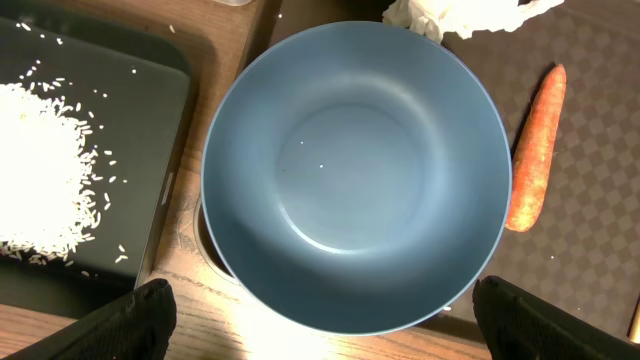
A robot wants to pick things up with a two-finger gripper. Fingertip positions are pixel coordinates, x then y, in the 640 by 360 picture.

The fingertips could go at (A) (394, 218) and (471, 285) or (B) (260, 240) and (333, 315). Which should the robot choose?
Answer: A

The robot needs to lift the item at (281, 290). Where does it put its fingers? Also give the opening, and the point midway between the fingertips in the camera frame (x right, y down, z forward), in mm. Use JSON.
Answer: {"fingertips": [[200, 118], [299, 172]], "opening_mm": 77, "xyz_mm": [-50, -24, 225]}

